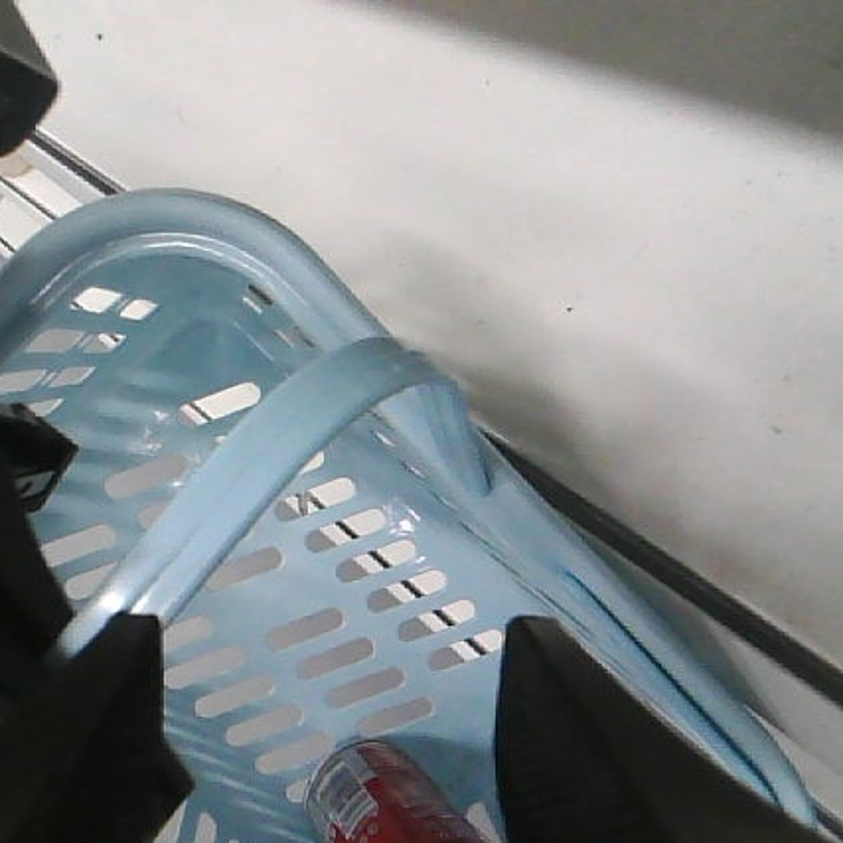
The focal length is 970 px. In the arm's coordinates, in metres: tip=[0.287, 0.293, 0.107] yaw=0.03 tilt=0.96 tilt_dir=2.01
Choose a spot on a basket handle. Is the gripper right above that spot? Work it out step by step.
Basket handle: at (316, 403)
Where the gripper would land: (632, 826)
Offset right in the picture: about -0.002 m
Offset up in the picture: about 0.039 m
Picture right, in the arm's axes = (cos(yaw), sin(yaw)) = (cos(0.03), sin(0.03)) = (1.000, 0.030)
Picture up, in the arm's axes = (-sin(yaw), cos(yaw)) = (-0.030, 1.000)
Move = offset right * picture right + offset up * picture up = -0.002 * (1.000, 0.030) + 0.039 * (-0.030, 1.000) = (-0.003, 0.039) m
New position = tip + move = (0.287, 0.293) + (-0.003, 0.039) = (0.284, 0.332) m
Length of the move = sqrt((-0.003)^2 + 0.039^2) = 0.039 m
Lined up (within 0.02 m)? 0.039 >= 0.02, so no
